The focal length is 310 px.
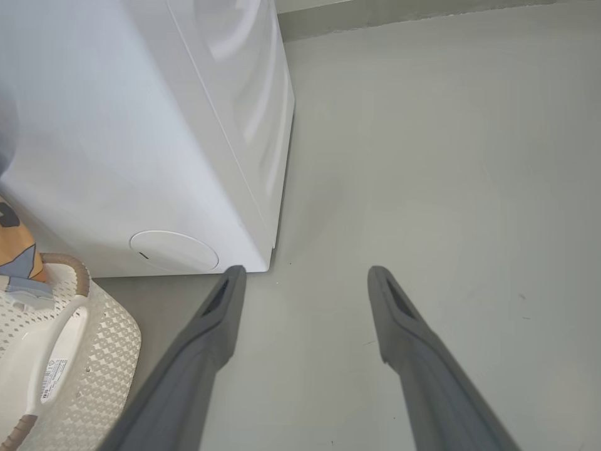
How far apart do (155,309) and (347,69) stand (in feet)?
1.955

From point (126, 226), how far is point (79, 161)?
0.323 ft

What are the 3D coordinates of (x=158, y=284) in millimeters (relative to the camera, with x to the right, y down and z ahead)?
(-211, 88, 456)

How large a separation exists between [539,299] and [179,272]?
0.444 m

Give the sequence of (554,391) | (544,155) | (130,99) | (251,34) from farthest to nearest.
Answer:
(544,155) > (251,34) > (554,391) > (130,99)

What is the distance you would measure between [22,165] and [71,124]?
8.8 centimetres

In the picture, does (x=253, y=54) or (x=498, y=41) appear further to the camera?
(x=498, y=41)

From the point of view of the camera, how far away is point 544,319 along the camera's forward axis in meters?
0.326

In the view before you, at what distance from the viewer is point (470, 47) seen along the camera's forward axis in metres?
0.620

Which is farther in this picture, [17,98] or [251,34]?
[251,34]

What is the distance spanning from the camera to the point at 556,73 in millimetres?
531

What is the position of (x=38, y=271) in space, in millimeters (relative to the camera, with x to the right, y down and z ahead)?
(-306, 54, 348)

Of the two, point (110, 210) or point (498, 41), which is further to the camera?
point (498, 41)

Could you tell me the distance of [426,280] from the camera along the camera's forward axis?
37.6 centimetres

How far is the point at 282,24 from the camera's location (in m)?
0.757

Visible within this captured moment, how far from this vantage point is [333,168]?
51.1 cm

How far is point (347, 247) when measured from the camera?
423mm

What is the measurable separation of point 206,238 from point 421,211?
11.39 inches

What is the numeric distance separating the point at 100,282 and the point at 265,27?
1.507 feet

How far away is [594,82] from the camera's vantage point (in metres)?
0.502

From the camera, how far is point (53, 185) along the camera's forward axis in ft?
0.942

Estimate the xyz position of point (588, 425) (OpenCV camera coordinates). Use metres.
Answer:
(0.263, 0.183, 0.270)

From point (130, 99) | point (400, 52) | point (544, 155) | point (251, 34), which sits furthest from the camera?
point (400, 52)
